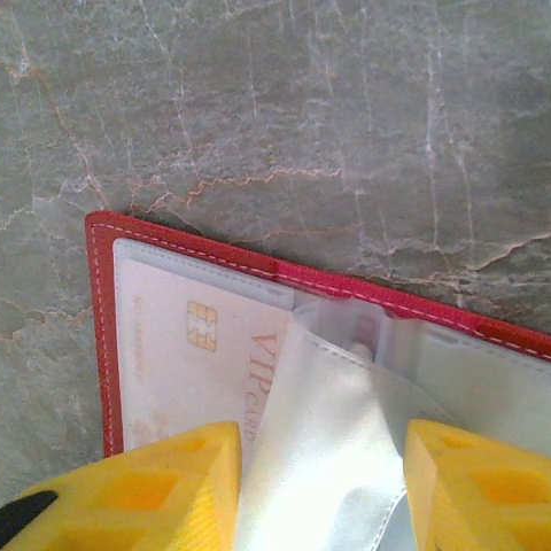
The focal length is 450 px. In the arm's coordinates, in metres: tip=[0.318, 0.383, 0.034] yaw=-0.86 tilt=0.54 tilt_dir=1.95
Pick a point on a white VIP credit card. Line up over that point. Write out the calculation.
White VIP credit card: at (199, 344)
Going straight down, the gripper lands at: (322, 439)
Gap right in the picture ≈ -0.038 m
Gap up in the picture ≈ 0.011 m
Picture right, in the arm's axes = (cos(yaw), sin(yaw)) = (cos(-0.86), sin(-0.86)) = (0.652, -0.758)
Picture up, in the arm's axes = (-sin(yaw), cos(yaw)) = (0.758, 0.652)
Move = gap right * picture right + gap up * picture up = -0.038 * (0.652, -0.758) + 0.011 * (0.758, 0.652) = (-0.016, 0.036) m
Goal = tip + move = (0.318, 0.383) + (-0.016, 0.036) = (0.302, 0.419) m
Distance to move = sqrt((-0.016)^2 + 0.036^2) = 0.039 m
Lined up already (within 0.02 m)? 0.039 >= 0.02, so no
